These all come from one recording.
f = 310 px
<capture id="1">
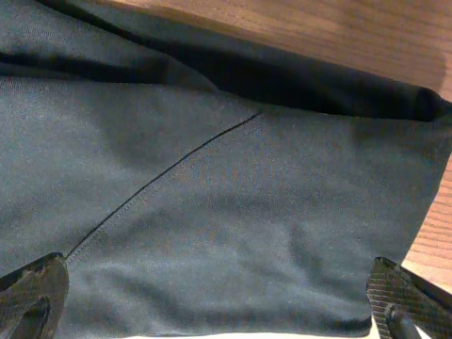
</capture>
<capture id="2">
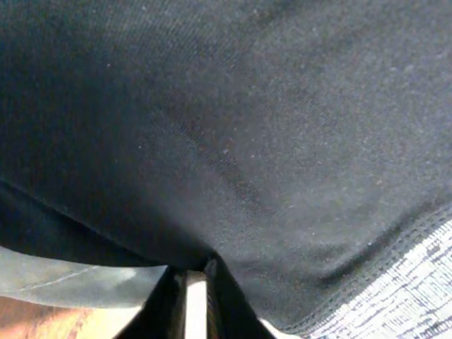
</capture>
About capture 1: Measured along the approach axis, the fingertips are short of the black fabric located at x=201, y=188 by 71 mm.
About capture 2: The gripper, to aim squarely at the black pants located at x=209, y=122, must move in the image up.
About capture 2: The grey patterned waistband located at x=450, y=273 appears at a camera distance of 87 mm.
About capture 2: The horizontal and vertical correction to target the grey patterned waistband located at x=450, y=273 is 73 mm to the right and 8 mm up.
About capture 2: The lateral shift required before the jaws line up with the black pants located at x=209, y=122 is 3 mm to the right.
